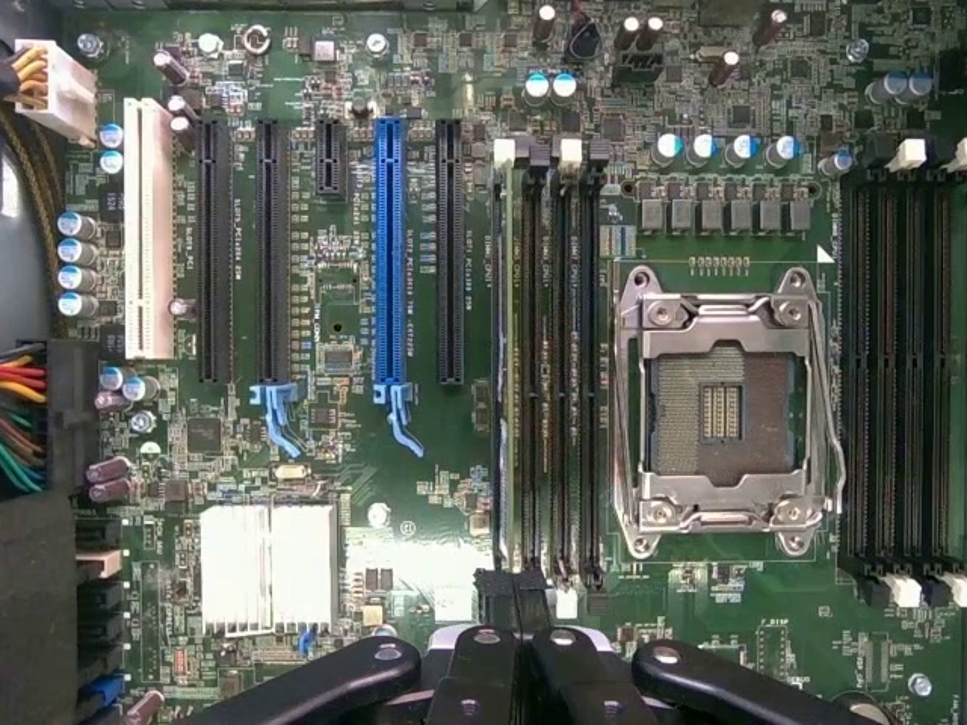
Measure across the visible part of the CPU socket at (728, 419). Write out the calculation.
Actual size ≈ 8.3 cm
Opposite edges: (728, 295), (728, 530)
Size in pixels = 530 − 295 = 235 px
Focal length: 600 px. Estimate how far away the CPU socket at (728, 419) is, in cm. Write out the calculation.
Distance = focal length × actual size ÷ size in pixels = 600 × 8.3 ÷ 235 = 21.2 cm
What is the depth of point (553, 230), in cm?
20.8
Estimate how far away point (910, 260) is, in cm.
20.8
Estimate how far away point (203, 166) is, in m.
0.198
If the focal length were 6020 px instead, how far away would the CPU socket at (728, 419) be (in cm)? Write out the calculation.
Distance = focal length × actual size ÷ size in pixels = 6020 × 8.3 ÷ 235 = 212.6 cm
